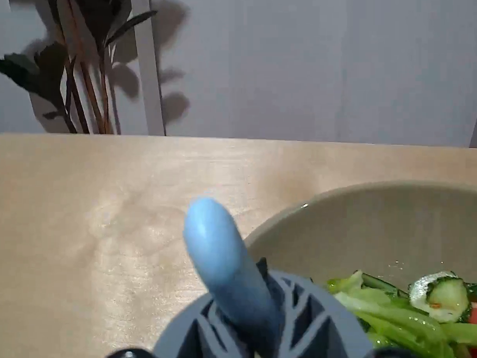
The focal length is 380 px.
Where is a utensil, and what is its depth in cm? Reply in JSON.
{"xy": [232, 279], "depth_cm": 9.2}
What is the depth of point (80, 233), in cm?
32.5
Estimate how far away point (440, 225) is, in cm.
22.1
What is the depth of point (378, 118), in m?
1.466
